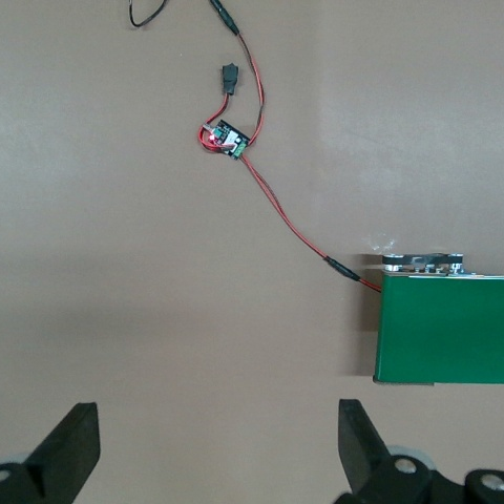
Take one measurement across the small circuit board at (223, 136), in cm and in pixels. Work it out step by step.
Actual size ≈ 4.8 cm
Endpoints: (213, 130), (243, 149)
Apparent size = √((243 − 213)² + (149 − 130)²) = 36 px
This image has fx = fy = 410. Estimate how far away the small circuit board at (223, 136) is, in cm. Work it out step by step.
Distance from the camera = focal length × actual size ÷ apparent size = 410 × 4.8 ÷ 36 = 54.7 cm
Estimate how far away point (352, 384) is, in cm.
63.1
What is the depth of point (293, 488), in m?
0.656
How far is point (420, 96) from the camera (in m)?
0.566
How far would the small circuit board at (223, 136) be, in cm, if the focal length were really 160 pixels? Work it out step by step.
Distance from the camera = focal length × actual size ÷ apparent size = 160 × 4.8 ÷ 36 = 21.3 cm
